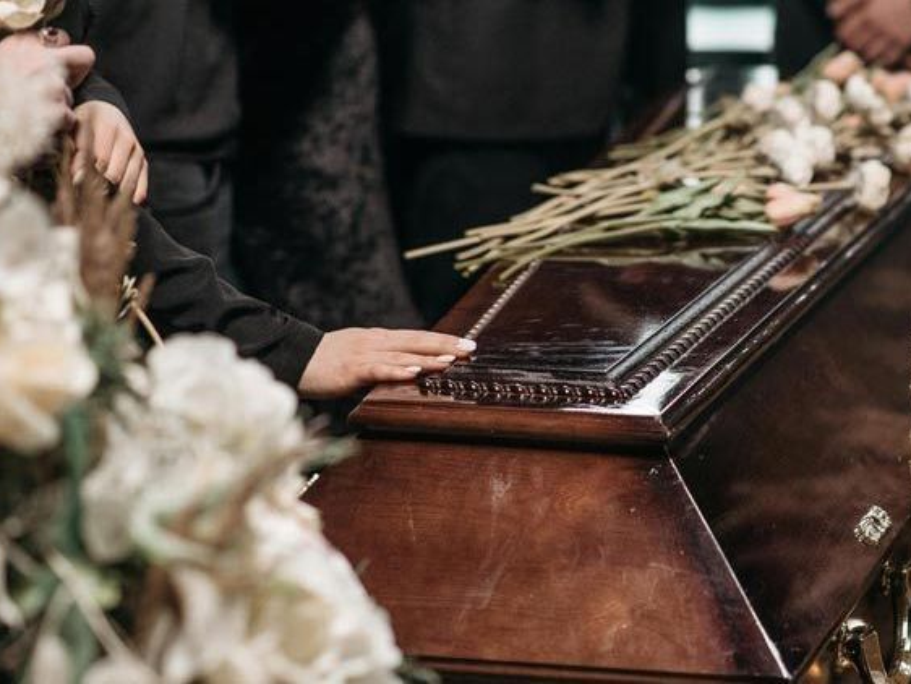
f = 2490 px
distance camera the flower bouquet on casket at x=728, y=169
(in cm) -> Approximately 245.1 cm.
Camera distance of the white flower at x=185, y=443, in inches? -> Close to 51.6 in.
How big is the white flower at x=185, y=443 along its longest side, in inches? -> Somewhere around 5.1 in.
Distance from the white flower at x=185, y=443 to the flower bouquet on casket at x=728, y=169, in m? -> I get 1.212 m.
